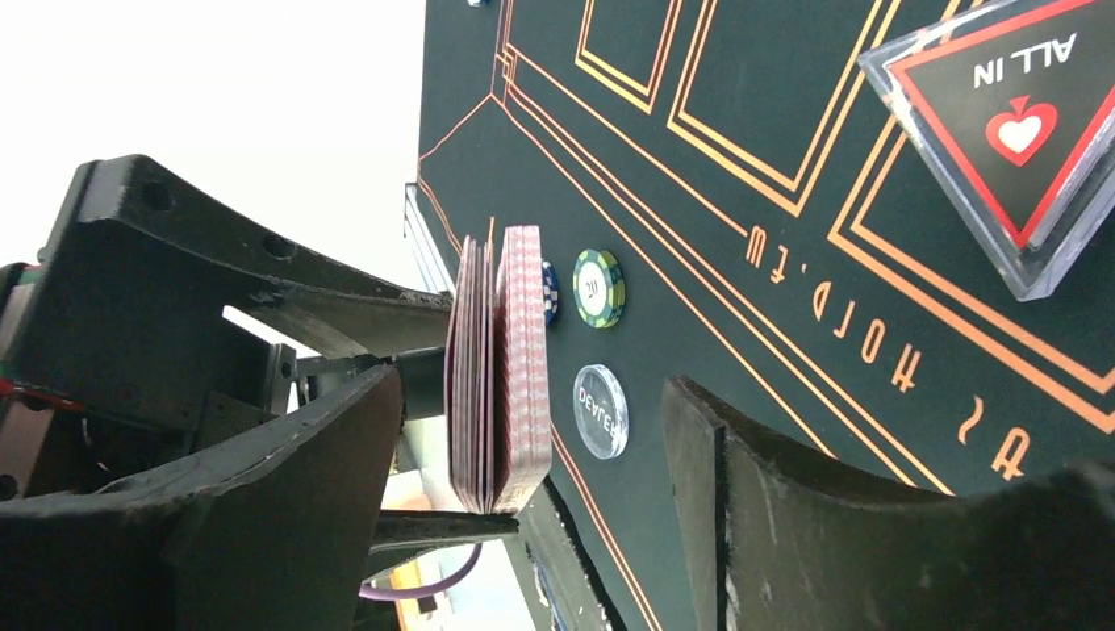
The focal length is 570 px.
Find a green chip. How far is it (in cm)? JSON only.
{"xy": [597, 272], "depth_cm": 28.2}
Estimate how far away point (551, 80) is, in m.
0.324
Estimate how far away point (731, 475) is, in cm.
9.0
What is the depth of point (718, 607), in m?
0.098
